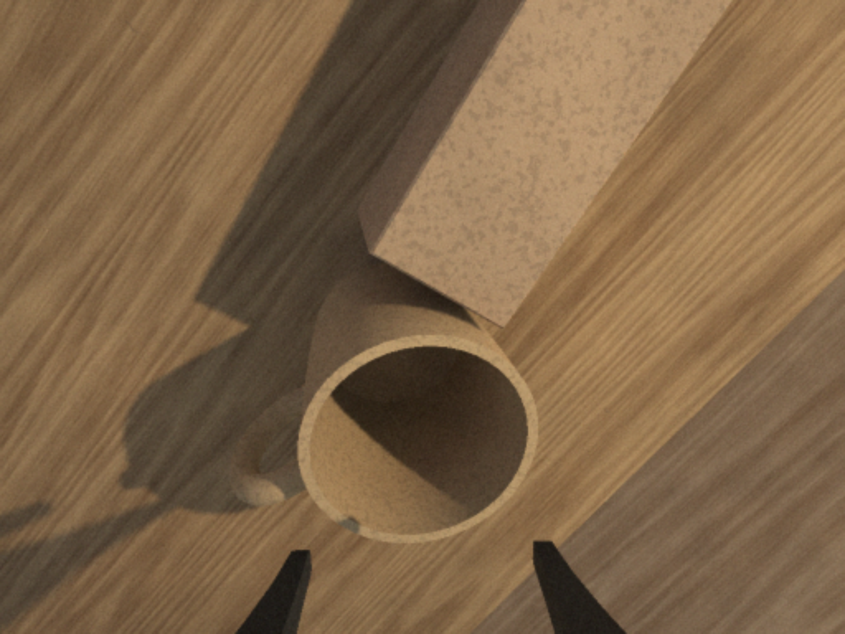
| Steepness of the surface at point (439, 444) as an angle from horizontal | 88 degrees |
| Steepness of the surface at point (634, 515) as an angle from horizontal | 90 degrees |
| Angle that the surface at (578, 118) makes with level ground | 0 degrees |
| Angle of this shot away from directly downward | 23 degrees |
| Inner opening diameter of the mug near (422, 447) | 2.5 inches |
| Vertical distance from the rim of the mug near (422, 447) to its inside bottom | 3.1 inches |
